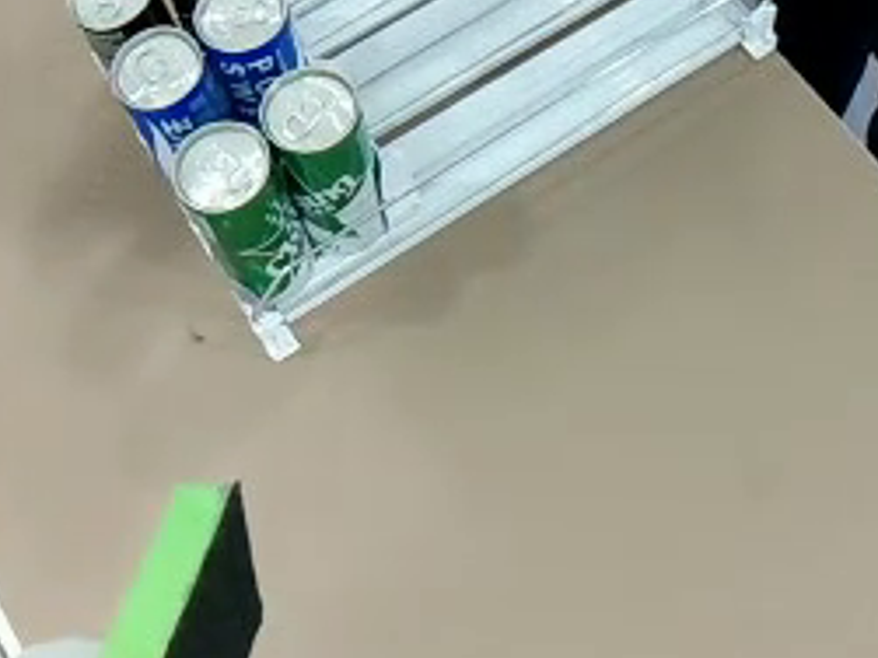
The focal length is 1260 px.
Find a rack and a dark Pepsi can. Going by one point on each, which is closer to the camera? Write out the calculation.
Rack: pixel (501, 1), depth ≈ 83.0 cm
Dark Pepsi can: pixel (243, 26), depth ≈ 66.0 cm
Compare the depths: 66.0 < 83.0
Closer: dark Pepsi can
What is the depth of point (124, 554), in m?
0.671
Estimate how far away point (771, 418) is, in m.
0.708
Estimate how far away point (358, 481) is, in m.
0.692
